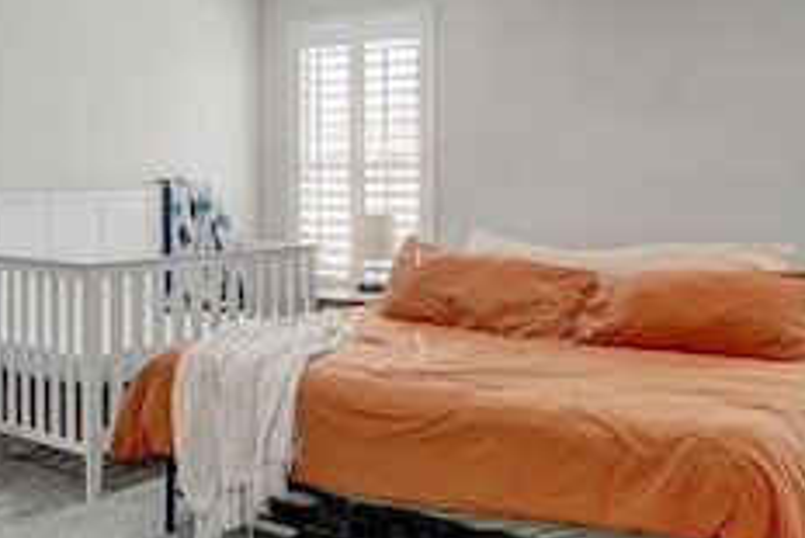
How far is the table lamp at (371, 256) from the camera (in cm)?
535.9
